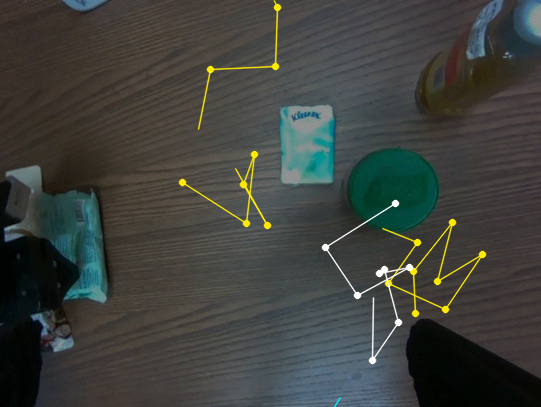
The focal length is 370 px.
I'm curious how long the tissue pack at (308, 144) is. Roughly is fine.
I'd guess 7 cm.

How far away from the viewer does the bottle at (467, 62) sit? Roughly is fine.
I'd estimate 24 cm.

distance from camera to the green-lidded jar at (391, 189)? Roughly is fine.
I'd estimate 28 cm.

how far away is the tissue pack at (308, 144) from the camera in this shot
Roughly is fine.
35 cm.

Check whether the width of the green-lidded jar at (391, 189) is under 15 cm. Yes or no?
yes

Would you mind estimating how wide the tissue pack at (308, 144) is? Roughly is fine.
Around 5 cm across.

